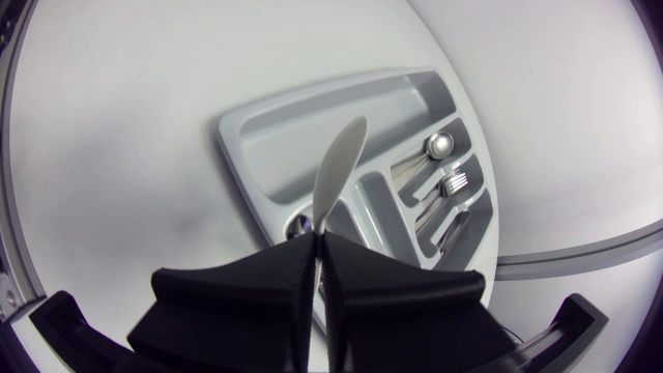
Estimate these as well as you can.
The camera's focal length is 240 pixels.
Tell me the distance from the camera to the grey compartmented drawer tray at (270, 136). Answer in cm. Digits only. 21.4
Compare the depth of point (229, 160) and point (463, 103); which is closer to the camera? point (229, 160)
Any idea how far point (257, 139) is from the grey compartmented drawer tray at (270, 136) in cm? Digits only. 1.4
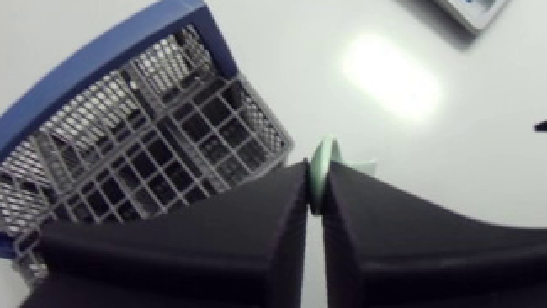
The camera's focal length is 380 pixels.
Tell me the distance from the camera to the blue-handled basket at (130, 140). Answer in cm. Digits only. 24.5
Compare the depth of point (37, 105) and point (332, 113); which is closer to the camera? point (37, 105)
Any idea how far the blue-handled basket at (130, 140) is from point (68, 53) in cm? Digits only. 23.6
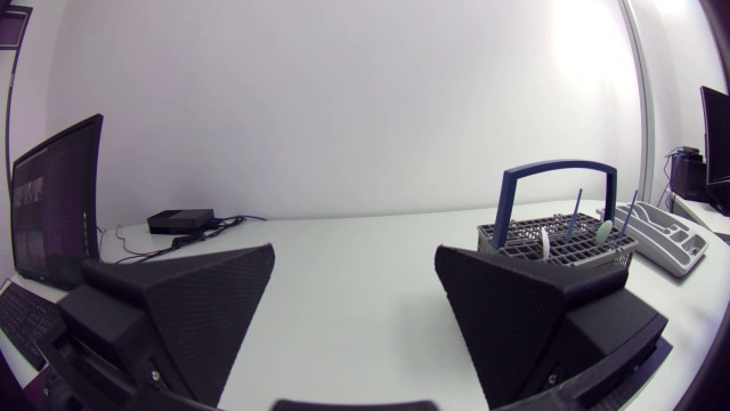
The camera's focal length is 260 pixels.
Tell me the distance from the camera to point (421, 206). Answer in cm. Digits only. 80.5
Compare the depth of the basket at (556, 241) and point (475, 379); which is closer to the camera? point (475, 379)
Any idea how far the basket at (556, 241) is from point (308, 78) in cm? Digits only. 73.1
